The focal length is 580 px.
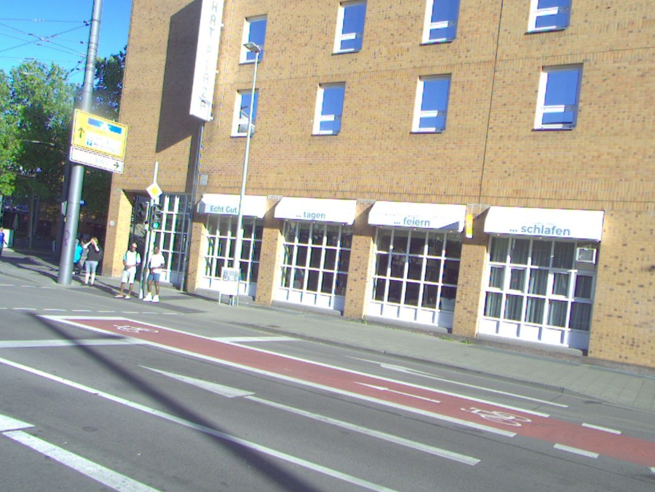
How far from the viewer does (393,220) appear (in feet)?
60.4

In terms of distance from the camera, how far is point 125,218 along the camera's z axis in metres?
26.7

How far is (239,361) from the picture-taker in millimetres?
9722

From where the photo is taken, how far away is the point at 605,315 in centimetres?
1516

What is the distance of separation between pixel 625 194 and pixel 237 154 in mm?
13789

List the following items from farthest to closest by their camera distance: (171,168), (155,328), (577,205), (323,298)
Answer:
1. (171,168)
2. (323,298)
3. (577,205)
4. (155,328)

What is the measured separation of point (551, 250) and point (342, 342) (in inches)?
268

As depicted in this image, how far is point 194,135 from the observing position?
79.7 feet

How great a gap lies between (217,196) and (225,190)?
41 cm

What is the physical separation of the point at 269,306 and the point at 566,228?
10595 millimetres

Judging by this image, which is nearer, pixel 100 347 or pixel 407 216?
pixel 100 347

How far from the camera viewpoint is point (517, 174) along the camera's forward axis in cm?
1683

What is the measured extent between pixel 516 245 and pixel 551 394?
22.4 feet

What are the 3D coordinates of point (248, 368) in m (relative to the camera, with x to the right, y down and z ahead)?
(-1.25, 1.86, 9.09)

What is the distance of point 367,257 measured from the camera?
63.1 feet

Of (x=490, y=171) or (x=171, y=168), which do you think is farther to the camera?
(x=171, y=168)

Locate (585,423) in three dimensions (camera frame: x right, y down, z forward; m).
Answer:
(3.77, 2.50, 8.26)

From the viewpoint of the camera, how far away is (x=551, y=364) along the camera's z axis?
14247mm

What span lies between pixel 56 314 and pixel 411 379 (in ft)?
26.5

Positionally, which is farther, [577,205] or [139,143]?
[139,143]

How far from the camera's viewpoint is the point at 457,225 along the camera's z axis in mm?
17249

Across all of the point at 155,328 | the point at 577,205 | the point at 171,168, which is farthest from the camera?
the point at 171,168

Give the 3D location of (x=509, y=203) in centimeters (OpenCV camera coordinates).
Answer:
(530, -117, 1687)
